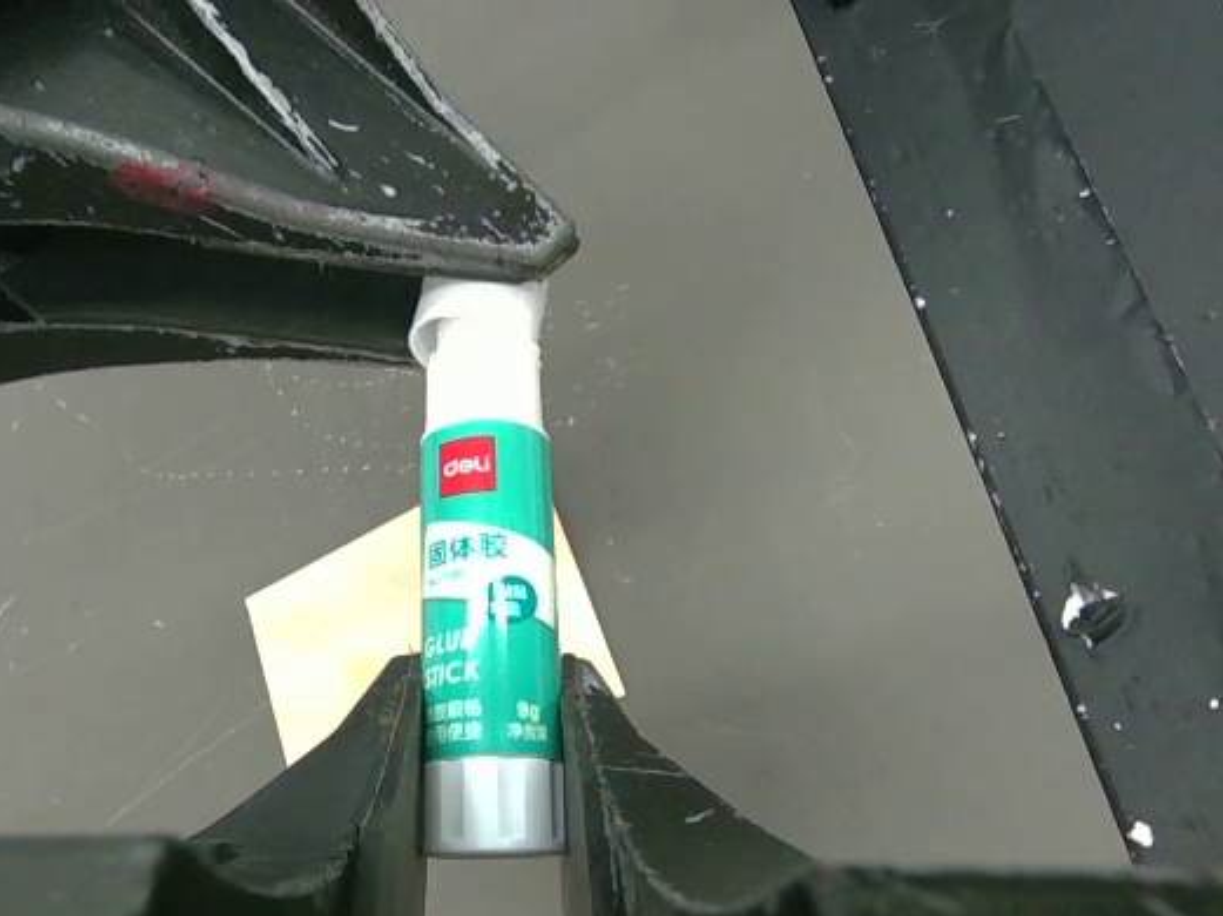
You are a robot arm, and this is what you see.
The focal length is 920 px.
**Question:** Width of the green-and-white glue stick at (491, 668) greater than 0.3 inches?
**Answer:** yep

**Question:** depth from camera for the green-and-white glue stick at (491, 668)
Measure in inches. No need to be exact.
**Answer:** 5 inches

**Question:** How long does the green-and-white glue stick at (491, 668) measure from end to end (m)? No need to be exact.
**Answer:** 0.08 metres

